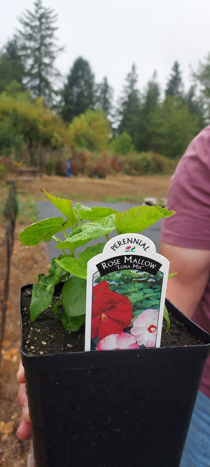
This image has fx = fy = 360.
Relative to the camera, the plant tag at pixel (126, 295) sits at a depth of 29.1 centimeters.
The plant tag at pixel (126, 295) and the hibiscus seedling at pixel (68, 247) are 7.3 centimeters apart.
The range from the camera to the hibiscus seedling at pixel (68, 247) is 32.7 centimeters.
